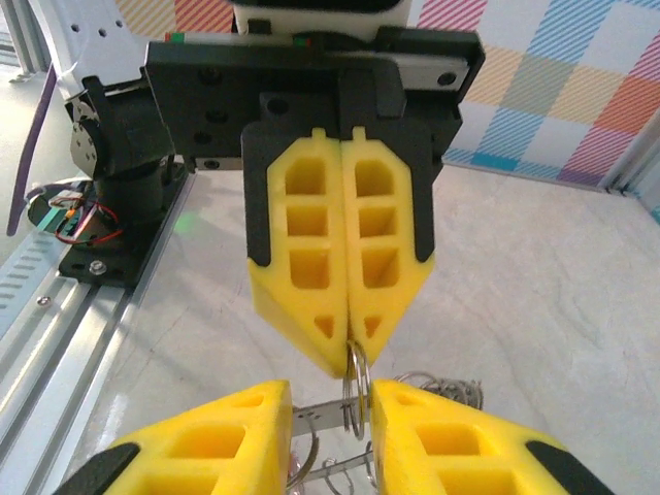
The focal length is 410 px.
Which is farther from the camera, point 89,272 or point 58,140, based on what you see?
point 58,140

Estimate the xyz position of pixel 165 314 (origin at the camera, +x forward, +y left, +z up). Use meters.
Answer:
(0.359, 0.142, -0.058)

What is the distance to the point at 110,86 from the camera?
32.2 centimetres

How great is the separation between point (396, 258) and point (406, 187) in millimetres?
19

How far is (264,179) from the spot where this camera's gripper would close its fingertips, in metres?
0.057

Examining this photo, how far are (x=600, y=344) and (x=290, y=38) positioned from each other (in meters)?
0.465

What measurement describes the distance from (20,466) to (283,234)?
0.926ft

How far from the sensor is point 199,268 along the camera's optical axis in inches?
15.87

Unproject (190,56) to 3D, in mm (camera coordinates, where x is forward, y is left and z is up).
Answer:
(108, 36, 52)

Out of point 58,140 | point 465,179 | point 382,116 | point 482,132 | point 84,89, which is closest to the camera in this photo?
point 382,116

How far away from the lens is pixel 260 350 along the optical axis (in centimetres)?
35.2

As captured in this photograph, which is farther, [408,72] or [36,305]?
[36,305]

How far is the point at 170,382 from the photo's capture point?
1.037 ft

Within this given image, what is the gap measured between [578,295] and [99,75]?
0.543 m

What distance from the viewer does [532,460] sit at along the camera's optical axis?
2.28 inches

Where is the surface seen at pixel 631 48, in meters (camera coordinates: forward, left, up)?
(0.607, -0.463, 0.302)

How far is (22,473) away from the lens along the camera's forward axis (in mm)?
257

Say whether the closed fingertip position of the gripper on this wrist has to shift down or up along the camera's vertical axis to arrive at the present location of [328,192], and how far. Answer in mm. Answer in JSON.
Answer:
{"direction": "up", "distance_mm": 50}

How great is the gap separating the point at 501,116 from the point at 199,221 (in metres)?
0.535

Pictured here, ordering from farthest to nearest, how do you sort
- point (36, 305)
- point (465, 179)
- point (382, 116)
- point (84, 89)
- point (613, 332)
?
point (465, 179) → point (613, 332) → point (36, 305) → point (84, 89) → point (382, 116)

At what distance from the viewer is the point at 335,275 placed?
0.341ft

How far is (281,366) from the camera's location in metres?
0.344

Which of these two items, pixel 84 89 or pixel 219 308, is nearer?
pixel 84 89

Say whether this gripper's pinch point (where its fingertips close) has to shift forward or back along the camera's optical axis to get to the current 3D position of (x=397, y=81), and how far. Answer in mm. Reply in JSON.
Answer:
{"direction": "forward", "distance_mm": 22}

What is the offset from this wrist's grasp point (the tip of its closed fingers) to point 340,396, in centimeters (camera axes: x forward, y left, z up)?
(24.1, -1.1, -8.7)

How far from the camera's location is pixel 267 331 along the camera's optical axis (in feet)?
1.200

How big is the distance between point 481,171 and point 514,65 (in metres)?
0.169
